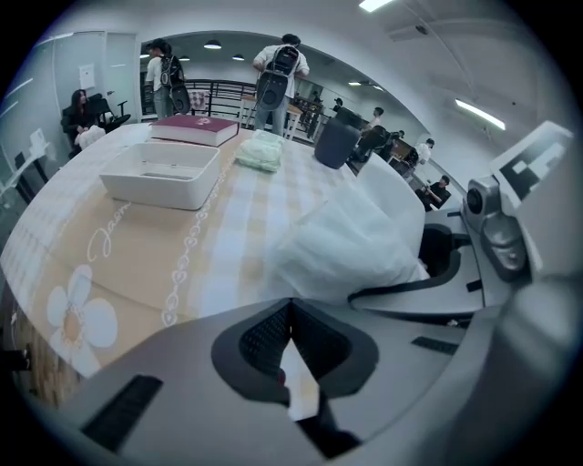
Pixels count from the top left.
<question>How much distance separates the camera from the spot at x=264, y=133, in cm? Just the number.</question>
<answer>33.4</answer>
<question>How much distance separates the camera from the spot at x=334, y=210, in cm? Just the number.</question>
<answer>7.8</answer>
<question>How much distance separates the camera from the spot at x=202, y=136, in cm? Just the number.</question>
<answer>30.9</answer>
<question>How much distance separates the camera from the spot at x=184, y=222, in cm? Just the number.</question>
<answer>17.9</answer>
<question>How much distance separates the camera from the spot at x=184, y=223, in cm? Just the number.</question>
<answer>17.8</answer>
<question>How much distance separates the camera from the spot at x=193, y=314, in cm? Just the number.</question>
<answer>12.0</answer>
